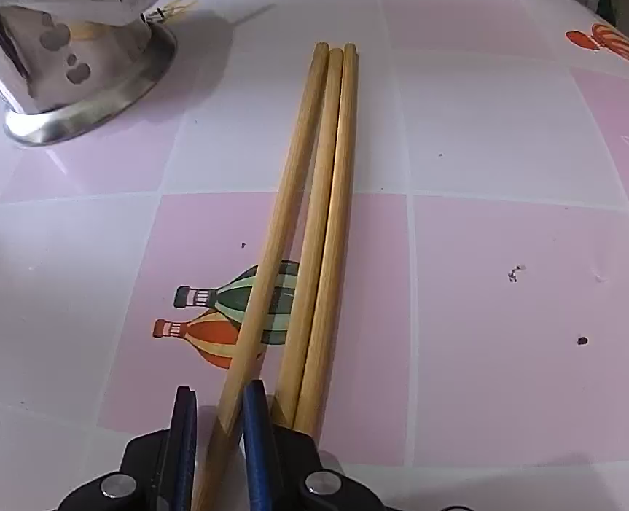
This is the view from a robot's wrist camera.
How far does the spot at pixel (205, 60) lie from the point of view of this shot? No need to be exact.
23 centimetres.
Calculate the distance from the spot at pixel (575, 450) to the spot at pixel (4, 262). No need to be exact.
23 centimetres.
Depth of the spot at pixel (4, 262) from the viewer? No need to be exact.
17 centimetres.
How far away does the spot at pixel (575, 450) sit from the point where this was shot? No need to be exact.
11 centimetres.
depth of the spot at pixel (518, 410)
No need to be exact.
12 centimetres.
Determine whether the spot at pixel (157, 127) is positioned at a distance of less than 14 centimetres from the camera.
Nope.
